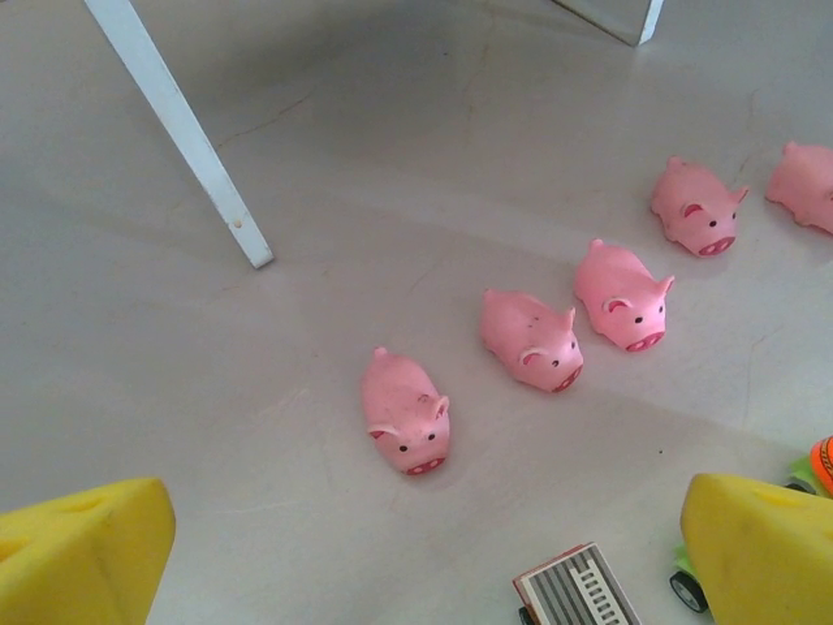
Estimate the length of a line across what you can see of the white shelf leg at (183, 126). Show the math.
Physical size: about 1.2 cm
Endpoints: (170, 135), (196, 118)
Apparent size = sqrt((196 - 170)^2 + (135 - 118)^2) = 31 px
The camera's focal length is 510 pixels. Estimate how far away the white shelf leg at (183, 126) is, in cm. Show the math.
Distance from the camera = focal length * physical size / apparent size = 510 * 1.2 / 31 = 19.7 cm
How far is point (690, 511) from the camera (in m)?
0.092
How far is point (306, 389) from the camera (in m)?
0.229
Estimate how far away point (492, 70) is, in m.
0.334
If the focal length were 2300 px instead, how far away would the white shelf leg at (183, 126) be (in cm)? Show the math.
Distance from the camera = focal length * physical size / apparent size = 2300 * 1.2 / 31 = 89.0 cm
